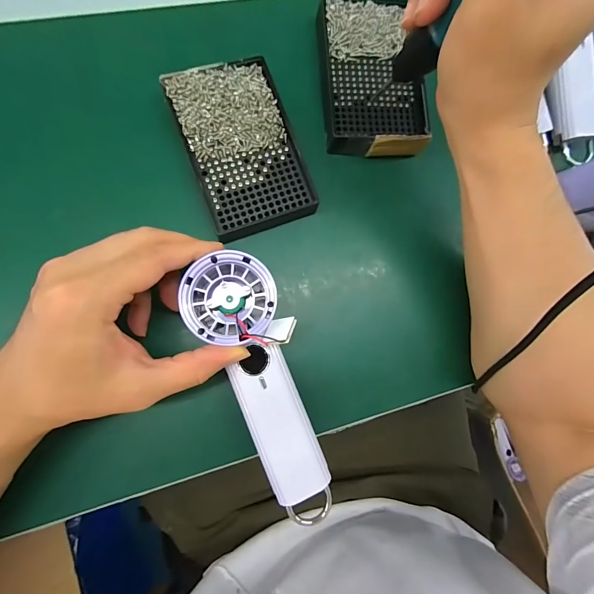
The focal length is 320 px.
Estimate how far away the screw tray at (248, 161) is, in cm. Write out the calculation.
Endpoints: (209, 65), (271, 228)
Real span: about 14.4 cm
Apparent span = sqrt((271 - 209)^2 + (228 - 65)^2) = 174 px
Distance = focal length * real span / apparent span = 320 * 14.4 / 174 = 26.5 cm
